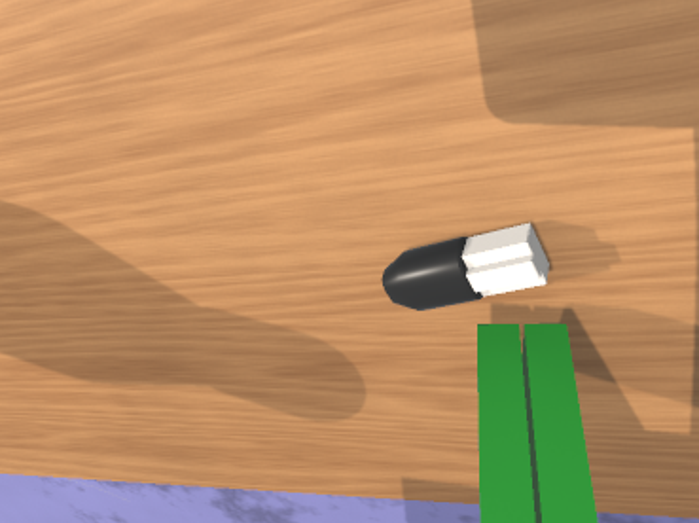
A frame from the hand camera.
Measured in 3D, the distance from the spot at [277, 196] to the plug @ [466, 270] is 4.8 cm.
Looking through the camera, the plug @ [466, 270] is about 13.1 cm away.
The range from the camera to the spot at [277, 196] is 14.9 cm.
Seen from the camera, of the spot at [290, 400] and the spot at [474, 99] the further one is the spot at [290, 400].
